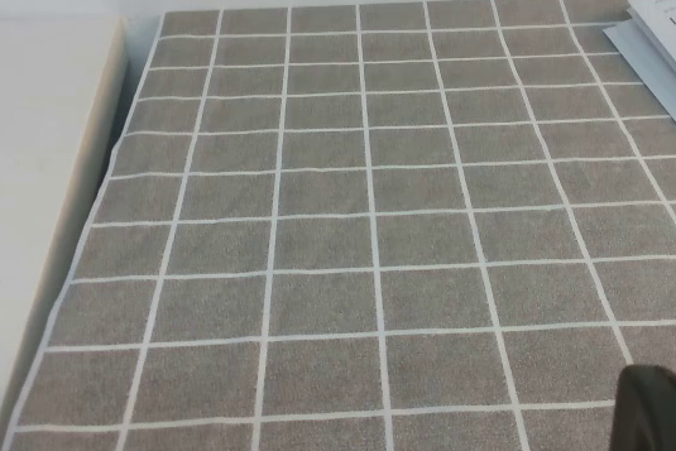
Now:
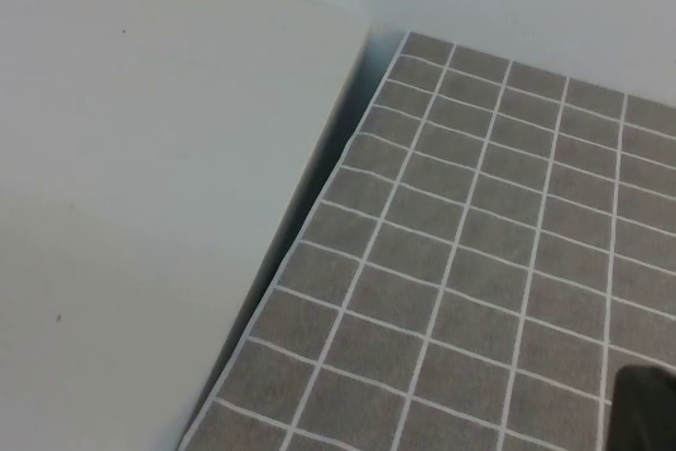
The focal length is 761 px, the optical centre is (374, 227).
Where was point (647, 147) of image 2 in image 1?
[464, 45]
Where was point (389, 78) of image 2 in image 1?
[152, 67]
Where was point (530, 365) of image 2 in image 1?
[400, 322]
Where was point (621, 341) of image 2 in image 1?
[498, 254]
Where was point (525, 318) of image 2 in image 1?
[380, 271]
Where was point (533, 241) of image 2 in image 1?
[367, 183]
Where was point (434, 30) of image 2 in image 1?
[192, 4]
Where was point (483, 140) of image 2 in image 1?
[280, 97]
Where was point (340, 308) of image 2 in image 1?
[141, 345]
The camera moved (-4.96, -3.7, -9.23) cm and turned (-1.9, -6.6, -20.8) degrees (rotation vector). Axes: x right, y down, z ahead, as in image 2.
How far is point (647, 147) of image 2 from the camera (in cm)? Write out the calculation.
Same point in image 1: (464, 45)
Lens distortion: small
With the camera's turn undone = (464, 45) rotated by (1.9, 6.6, 20.8) degrees = (620, 75)
Shift in y = 75 - 147 = -72 px
Pixels from centre = 75 - 227 = -152 px
Depth = (focal length · move down - pixels from centre · move ahead) / shift = (761 · (-3.7) - (-152) · (-9.23)) / (-72) = (-2815.7 - 1402.96) / (-72) = -4218.66 / (-72) = 58.6 cm
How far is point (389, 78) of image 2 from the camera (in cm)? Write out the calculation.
Same point in image 1: (152, 67)
Lens distortion: small
With the camera's turn undone = (152, 67) rotated by (1.9, 6.6, 20.8) degrees = (315, -7)
Shift in y = -7 - 78 = -85 px
Pixels from centre = -7 - 227 = -234 px
Depth = (focal length · move down - pixels from centre · move ahead) / shift = (761 · (-3.7) - (-234) · (-9.23)) / (-85) = (-2815.7 - 2159.82) / (-85) = -4975.52 / (-85) = 58.5 cm
